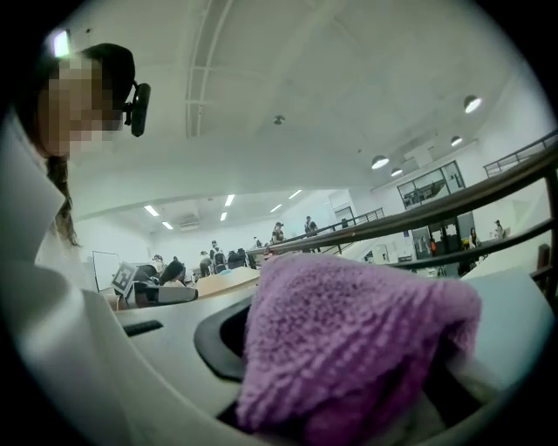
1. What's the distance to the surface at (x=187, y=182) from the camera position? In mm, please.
1983 mm.
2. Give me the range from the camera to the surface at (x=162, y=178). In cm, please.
176.6 cm.
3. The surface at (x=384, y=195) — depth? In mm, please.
5383 mm.
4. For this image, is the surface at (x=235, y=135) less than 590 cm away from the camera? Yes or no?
Yes.
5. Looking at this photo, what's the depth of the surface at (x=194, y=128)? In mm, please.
1930 mm.
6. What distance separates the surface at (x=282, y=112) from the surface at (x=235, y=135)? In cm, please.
108.4 cm.
